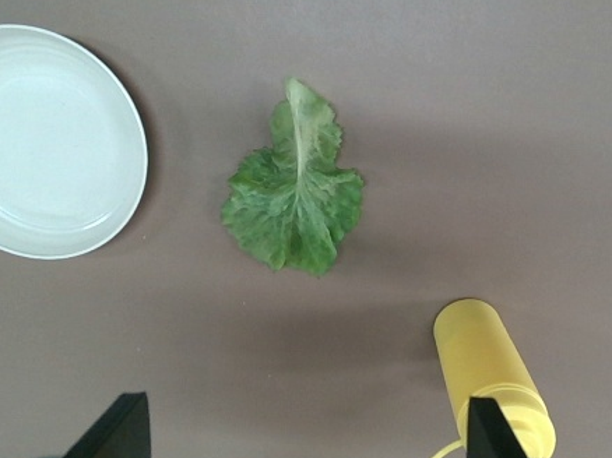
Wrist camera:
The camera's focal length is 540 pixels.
What's the actual width across the leaf located at column 292, row 207?
A: 0.11 metres
B: 0.18 metres
-> A
Give me the depth of the yellow bottle located at column 481, row 360.
A: 0.40 metres
B: 0.16 metres
C: 0.25 metres
D: 0.64 metres
-> A
How far would I have to move to get from the cream-white plate located at column 28, row 133 to the leaf located at column 292, row 207 in a straight line?
A: 0.03 metres
B: 0.12 metres
C: 0.24 metres
D: 0.06 metres
-> C
How much distance separates the camera from the cream-white plate located at column 28, row 133?
A: 0.47 metres
B: 0.90 metres
-> A
